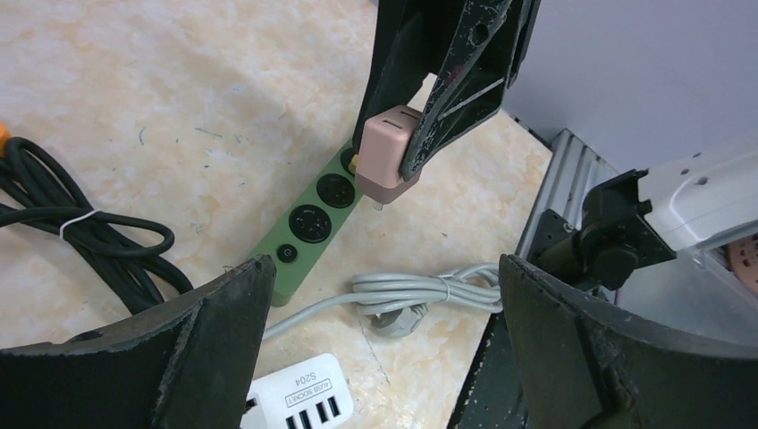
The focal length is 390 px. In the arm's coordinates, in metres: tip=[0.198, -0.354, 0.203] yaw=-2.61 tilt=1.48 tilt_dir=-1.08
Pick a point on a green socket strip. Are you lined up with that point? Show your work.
Green socket strip: at (296, 241)
Spot straight below the gripper: (298, 359)
Error right in the picture: about -0.014 m
Error up in the picture: about 0.092 m
Picture right, in the arm's axes = (cos(yaw), sin(yaw)) = (cos(-2.61), sin(-2.61)) = (-0.862, -0.507)
Picture up, in the arm's axes = (-sin(yaw), cos(yaw)) = (0.507, -0.862)
Move = error right * picture right + error up * picture up = -0.014 * (-0.862, -0.507) + 0.092 * (0.507, -0.862) = (0.059, -0.072) m
Goal = tip + move = (0.198, -0.354) + (0.059, -0.072) = (0.257, -0.426) m
Length of the move = sqrt(0.059^2 + (-0.072)^2) = 0.093 m
Lined up (within 0.02 m)? 0.093 >= 0.02, so no
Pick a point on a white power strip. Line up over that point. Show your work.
White power strip: at (298, 398)
Spot straight below the gripper: (298, 359)
Error right in the picture: about 0.003 m
Error up in the picture: about -0.025 m
Picture right, in the arm's axes = (cos(yaw), sin(yaw)) = (cos(-2.61), sin(-2.61)) = (-0.862, -0.507)
Picture up, in the arm's axes = (-sin(yaw), cos(yaw)) = (0.507, -0.862)
Move = error right * picture right + error up * picture up = 0.003 * (-0.862, -0.507) + (-0.025) * (0.507, -0.862) = (-0.015, 0.020) m
Goal = tip + move = (0.198, -0.354) + (-0.015, 0.020) = (0.183, -0.334) m
Length of the move = sqrt((-0.015)^2 + 0.020^2) = 0.025 m
Lined up to begin with (within 0.02 m)? 0.025 >= 0.02, so no
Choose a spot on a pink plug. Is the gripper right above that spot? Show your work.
Pink plug: at (388, 129)
Spot straight below the gripper: (298, 359)
Error right in the picture: about 0.003 m
Error up in the picture: about 0.083 m
Picture right, in the arm's axes = (cos(yaw), sin(yaw)) = (cos(-2.61), sin(-2.61)) = (-0.862, -0.507)
Picture up, in the arm's axes = (-sin(yaw), cos(yaw)) = (0.507, -0.862)
Move = error right * picture right + error up * picture up = 0.003 * (-0.862, -0.507) + 0.083 * (0.507, -0.862) = (0.039, -0.073) m
Goal = tip + move = (0.198, -0.354) + (0.039, -0.073) = (0.237, -0.427) m
Length of the move = sqrt(0.039^2 + (-0.073)^2) = 0.083 m
Lined up (within 0.02 m)? 0.083 >= 0.02, so no
